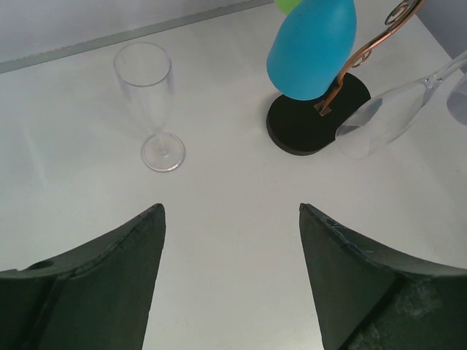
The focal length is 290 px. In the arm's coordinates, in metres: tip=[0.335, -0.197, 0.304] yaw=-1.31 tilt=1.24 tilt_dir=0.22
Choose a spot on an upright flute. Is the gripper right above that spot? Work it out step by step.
Upright flute: pixel (149, 95)
Where the gripper would land: (207, 257)
Gap right in the image ≈ -0.068 m
Gap up in the image ≈ 0.135 m
Image right, in the arm's axes = (cos(yaw), sin(yaw)) = (cos(-1.31), sin(-1.31)) = (0.258, -0.966)
Image up, in the arm's axes = (-sin(yaw), cos(yaw)) = (0.966, 0.258)
Move = gap right * image right + gap up * image up = -0.068 * (0.258, -0.966) + 0.135 * (0.966, 0.258) = (0.113, 0.101) m
Goal = tip + move = (0.335, -0.197) + (0.113, 0.101) = (0.448, -0.096) m
Distance to move = sqrt(0.113^2 + 0.101^2) = 0.152 m
Lined up (within 0.02 m)? 0.152 >= 0.02, so no
